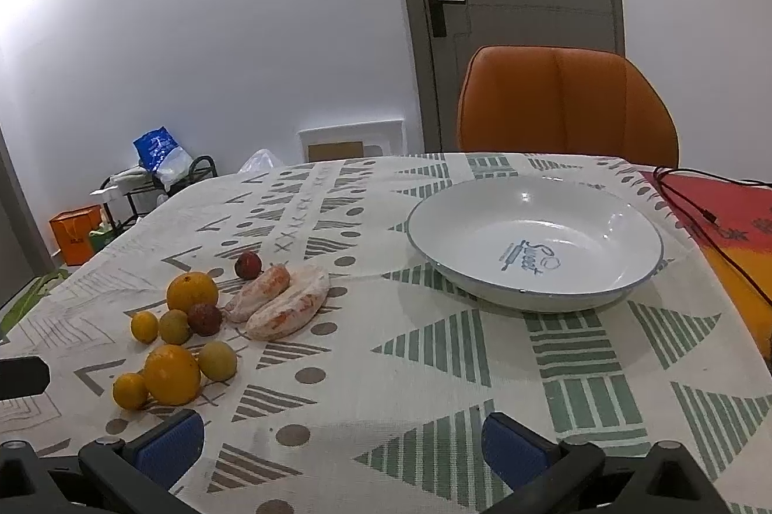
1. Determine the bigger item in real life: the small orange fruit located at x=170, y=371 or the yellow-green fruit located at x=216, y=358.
small orange fruit
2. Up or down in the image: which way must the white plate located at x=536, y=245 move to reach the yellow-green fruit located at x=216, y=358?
down
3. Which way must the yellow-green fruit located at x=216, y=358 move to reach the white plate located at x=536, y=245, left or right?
right
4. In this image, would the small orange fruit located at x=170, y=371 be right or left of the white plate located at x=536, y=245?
left
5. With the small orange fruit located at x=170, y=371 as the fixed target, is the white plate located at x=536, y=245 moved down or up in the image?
down
